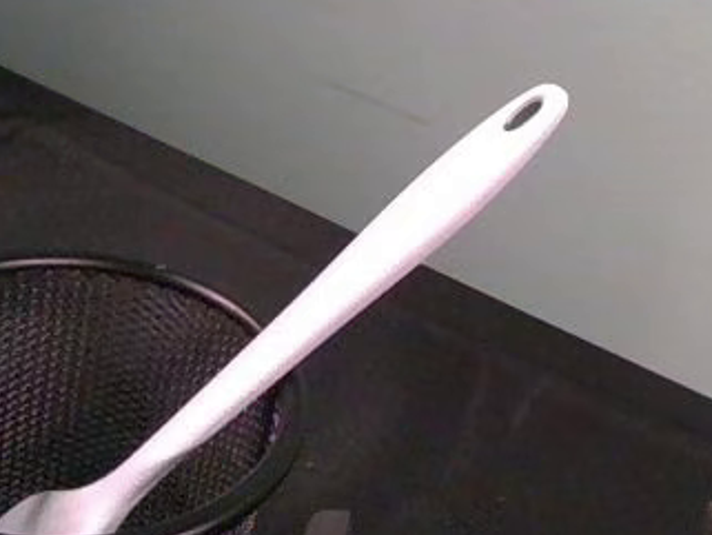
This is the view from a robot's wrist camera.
(1) Which is the more distant of the spot at x=32, y=267 and the spot at x=120, y=67?
Solution: the spot at x=120, y=67
(2) What's the depth to the spot at x=131, y=396?
Solution: 23.2 centimetres
(3) Estimate the distance between the camera and the spot at x=85, y=420.
Solution: 23.5 centimetres
(4) Can you tell how far the spot at x=529, y=462 is from the camera?
Solution: 34.5 centimetres
(5) i need the depth for the spot at x=591, y=465
Solution: 35.0 centimetres
(6) Distance from the spot at x=120, y=67 to the spot at x=143, y=158?
Solution: 43.4 centimetres
(7) Estimate the real-world distance between the spot at x=529, y=462 and the spot at x=591, y=465.
Solution: 2.7 centimetres
(8) How far does the camera sit from the spot at x=143, y=158?
Solution: 45.9 centimetres
